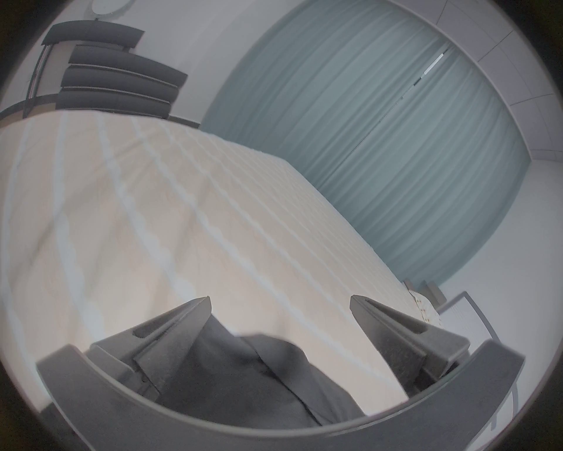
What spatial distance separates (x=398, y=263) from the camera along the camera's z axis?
1249 millimetres

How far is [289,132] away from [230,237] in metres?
1.413

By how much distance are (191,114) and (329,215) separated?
202.4 cm

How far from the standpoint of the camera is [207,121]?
160.3cm

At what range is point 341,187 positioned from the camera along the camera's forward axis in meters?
1.253

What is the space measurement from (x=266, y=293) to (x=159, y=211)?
0.157 meters

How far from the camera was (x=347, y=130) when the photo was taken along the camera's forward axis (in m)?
1.106

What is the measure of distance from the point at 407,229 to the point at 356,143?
88.9 centimetres

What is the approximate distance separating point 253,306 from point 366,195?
134.6 cm

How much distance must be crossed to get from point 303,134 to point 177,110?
4.890 feet

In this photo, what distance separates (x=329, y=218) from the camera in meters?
0.670

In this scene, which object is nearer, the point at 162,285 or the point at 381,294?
the point at 162,285

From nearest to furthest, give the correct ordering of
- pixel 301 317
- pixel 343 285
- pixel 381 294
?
pixel 301 317
pixel 343 285
pixel 381 294

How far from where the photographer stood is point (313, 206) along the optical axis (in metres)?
0.615

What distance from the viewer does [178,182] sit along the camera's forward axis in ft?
0.641

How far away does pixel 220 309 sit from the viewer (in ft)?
0.400

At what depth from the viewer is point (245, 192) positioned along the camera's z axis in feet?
1.019

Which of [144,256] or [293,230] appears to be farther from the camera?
[293,230]

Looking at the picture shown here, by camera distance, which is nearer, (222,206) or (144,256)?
(144,256)

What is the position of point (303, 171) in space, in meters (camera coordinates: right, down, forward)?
(0.207, -0.492, 1.336)

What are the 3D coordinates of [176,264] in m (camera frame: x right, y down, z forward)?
(-0.097, 0.036, 0.122)

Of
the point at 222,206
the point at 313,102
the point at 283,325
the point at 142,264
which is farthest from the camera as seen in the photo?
the point at 313,102

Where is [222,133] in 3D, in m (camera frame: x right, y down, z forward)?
(-0.701, -1.103, 1.578)
